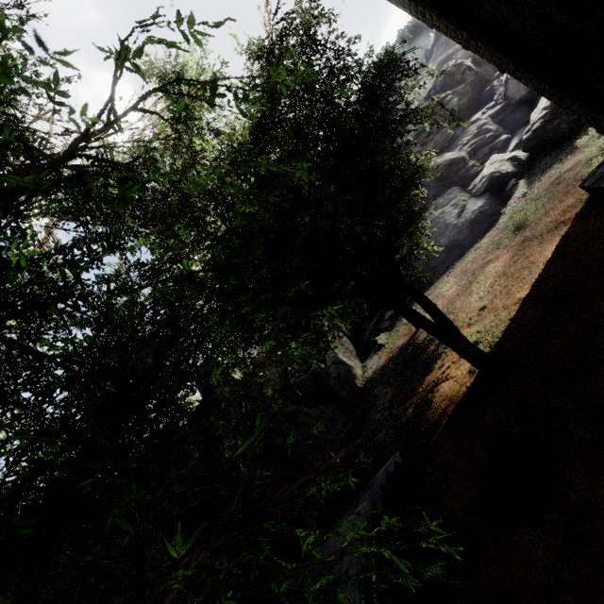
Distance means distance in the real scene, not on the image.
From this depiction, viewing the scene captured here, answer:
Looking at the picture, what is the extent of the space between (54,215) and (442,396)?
34.8 feet

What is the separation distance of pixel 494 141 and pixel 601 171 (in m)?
14.0

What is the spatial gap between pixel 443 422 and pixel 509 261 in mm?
7608

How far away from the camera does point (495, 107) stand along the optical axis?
71.7 feet

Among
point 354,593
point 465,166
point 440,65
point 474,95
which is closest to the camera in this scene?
point 354,593

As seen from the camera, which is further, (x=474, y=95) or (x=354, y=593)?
(x=474, y=95)

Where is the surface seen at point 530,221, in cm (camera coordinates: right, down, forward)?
(1022, -360, 1348)

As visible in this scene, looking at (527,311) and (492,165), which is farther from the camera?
(492,165)

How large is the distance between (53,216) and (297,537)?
349 inches

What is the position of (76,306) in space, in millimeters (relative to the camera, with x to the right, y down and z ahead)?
(-921, 17, 1235)

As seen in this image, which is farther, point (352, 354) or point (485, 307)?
point (352, 354)

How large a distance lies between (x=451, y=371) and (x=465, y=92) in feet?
78.9

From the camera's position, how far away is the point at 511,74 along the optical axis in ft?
37.5

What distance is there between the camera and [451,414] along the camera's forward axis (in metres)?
8.85

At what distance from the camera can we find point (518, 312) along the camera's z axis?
31.0 feet

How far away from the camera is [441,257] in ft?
66.3

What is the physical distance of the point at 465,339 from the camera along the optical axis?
334 inches

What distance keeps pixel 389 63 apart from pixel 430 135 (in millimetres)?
18350

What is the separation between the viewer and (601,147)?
480 inches

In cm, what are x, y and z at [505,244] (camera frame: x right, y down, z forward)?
(930, -261, 1381)

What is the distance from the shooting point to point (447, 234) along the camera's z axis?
19.9 m

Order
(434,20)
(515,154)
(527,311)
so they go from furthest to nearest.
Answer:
(515,154)
(434,20)
(527,311)

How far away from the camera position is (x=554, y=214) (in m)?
11.9
